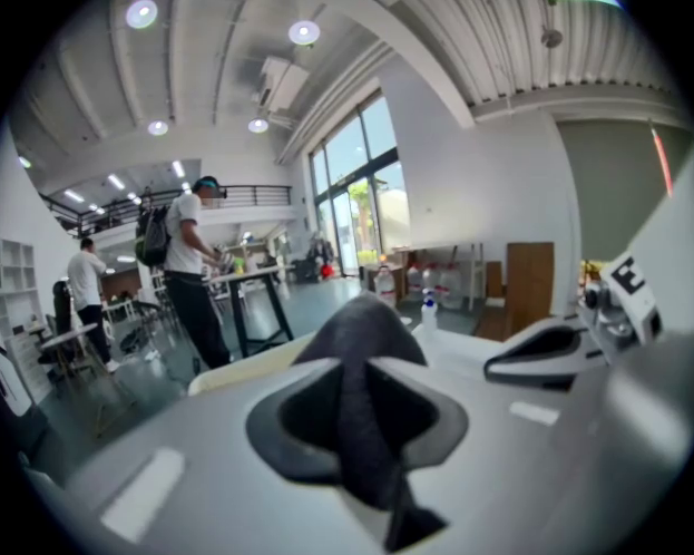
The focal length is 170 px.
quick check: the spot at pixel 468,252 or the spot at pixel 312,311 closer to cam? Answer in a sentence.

The spot at pixel 468,252 is nearer.

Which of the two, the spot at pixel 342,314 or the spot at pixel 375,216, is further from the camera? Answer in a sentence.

I'd go with the spot at pixel 375,216.

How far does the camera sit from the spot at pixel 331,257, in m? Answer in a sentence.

I'd say 4.49m.

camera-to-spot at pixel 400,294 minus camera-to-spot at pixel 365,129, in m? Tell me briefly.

-0.68m.

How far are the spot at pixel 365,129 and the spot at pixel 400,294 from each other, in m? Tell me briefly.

Approximately 3.65m.

